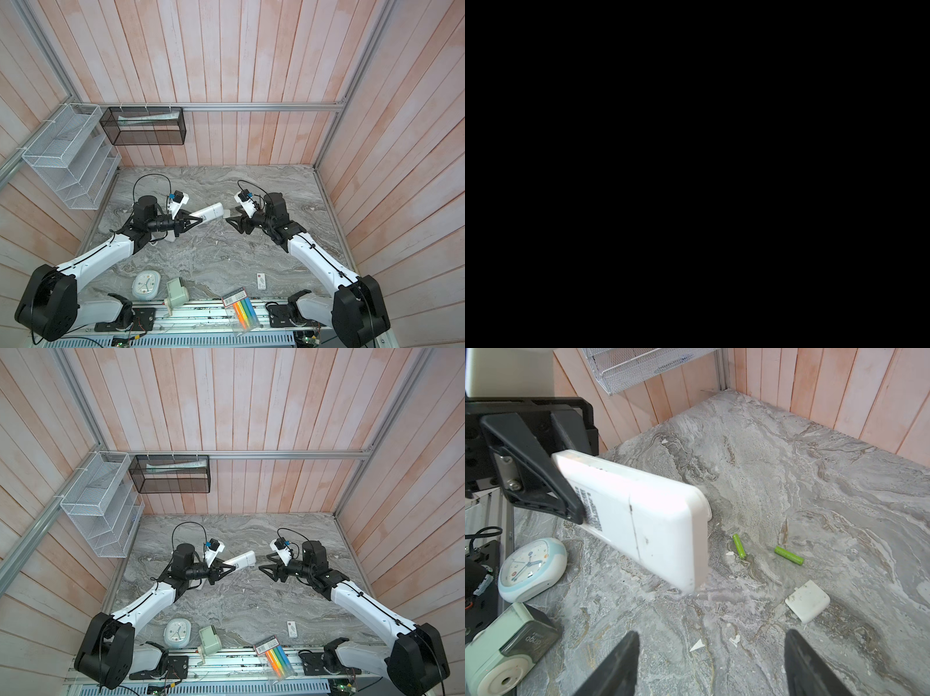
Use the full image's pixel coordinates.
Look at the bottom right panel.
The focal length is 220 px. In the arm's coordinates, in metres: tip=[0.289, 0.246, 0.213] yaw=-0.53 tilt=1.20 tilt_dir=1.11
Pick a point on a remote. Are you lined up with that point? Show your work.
Remote: at (643, 516)
Going straight down, the gripper lands at: (738, 692)
Offset right in the image ≈ -0.026 m
Offset up in the image ≈ 0.047 m
Image right, in the arm's axes = (cos(yaw), sin(yaw)) = (cos(-0.53), sin(-0.53)) = (0.863, -0.506)
Image up, in the arm's axes = (-sin(yaw), cos(yaw)) = (0.506, 0.863)
Move = offset right × image right + offset up × image up = -0.026 × (0.863, -0.506) + 0.047 × (0.506, 0.863) = (0.001, 0.054) m
Goal = tip + move = (0.289, 0.246) + (0.001, 0.054) = (0.290, 0.300) m
Distance to move = √(0.001² + 0.054²) = 0.054 m
Lined up (within 0.02 m)? 0.054 ≥ 0.02, so no
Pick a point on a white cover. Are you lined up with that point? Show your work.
White cover: at (808, 600)
Going straight down, the gripper lands at: (738, 692)
Offset right in the image ≈ 0.099 m
Offset up in the image ≈ 0.087 m
Image right, in the arm's axes = (cos(yaw), sin(yaw)) = (cos(-0.53), sin(-0.53)) = (0.863, -0.506)
Image up, in the arm's axes = (-sin(yaw), cos(yaw)) = (0.506, 0.863)
Move = offset right × image right + offset up × image up = 0.099 × (0.863, -0.506) + 0.087 × (0.506, 0.863) = (0.129, 0.025) m
Goal = tip + move = (0.289, 0.246) + (0.129, 0.025) = (0.418, 0.271) m
Distance to move = √(0.129² + 0.025²) = 0.131 m
Lined up (within 0.02 m)? 0.131 ≥ 0.02, so no
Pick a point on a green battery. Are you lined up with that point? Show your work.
Green battery: at (740, 544)
Going straight down, the gripper lands at: (738, 692)
Offset right in the image ≈ 0.018 m
Offset up in the image ≈ 0.174 m
Image right, in the arm's axes = (cos(yaw), sin(yaw)) = (cos(-0.53), sin(-0.53)) = (0.863, -0.506)
Image up, in the arm's axes = (-sin(yaw), cos(yaw)) = (0.506, 0.863)
Move = offset right × image right + offset up × image up = 0.018 × (0.863, -0.506) + 0.174 × (0.506, 0.863) = (0.104, 0.141) m
Goal = tip + move = (0.289, 0.246) + (0.104, 0.141) = (0.393, 0.387) m
Distance to move = √(0.104² + 0.141²) = 0.175 m
Lined up (within 0.02 m)? 0.175 ≥ 0.02, so no
